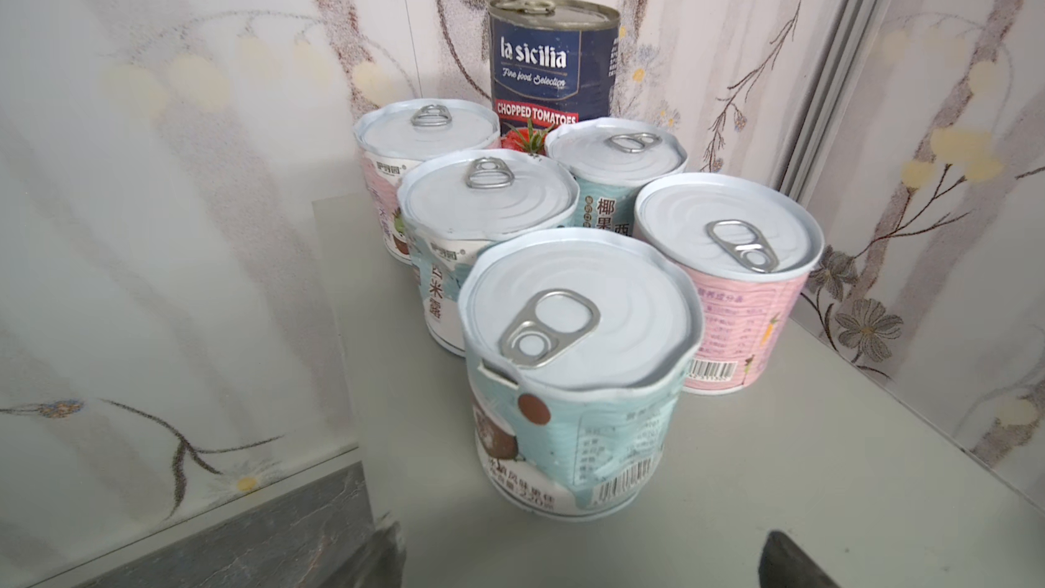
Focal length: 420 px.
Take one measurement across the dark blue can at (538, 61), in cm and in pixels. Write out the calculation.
Physical size: about 7.0 cm
Edges: (491, 63), (616, 60)
Apparent size = sqrt((616 - 491)^2 + (63 - 60)^2) = 125 px
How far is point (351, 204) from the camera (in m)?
0.28
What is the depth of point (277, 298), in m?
0.41
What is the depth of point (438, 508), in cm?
14.1
